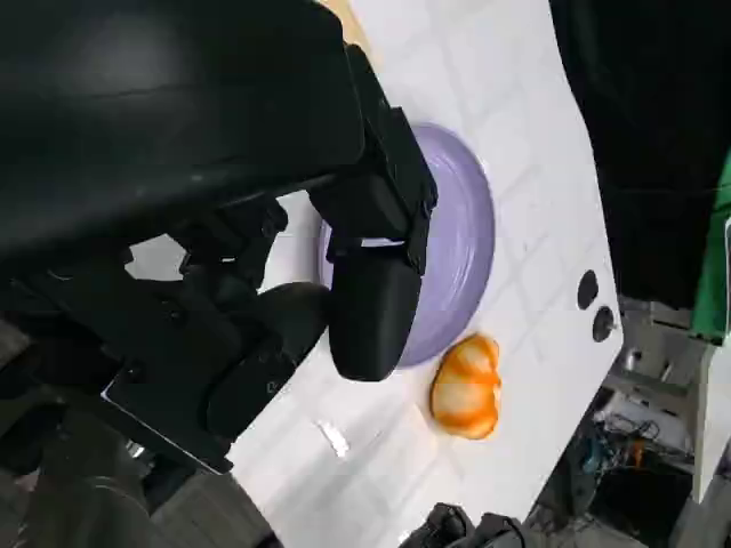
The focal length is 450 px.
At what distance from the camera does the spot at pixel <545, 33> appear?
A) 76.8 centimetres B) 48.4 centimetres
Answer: B
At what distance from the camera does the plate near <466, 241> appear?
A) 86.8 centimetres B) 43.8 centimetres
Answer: B
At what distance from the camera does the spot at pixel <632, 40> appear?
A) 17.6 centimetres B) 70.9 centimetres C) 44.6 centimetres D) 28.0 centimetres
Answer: B
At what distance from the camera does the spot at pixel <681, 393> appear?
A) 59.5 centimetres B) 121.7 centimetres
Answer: B
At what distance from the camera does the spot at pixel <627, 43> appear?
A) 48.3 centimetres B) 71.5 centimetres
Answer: B
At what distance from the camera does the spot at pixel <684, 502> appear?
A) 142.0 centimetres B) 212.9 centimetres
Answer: B
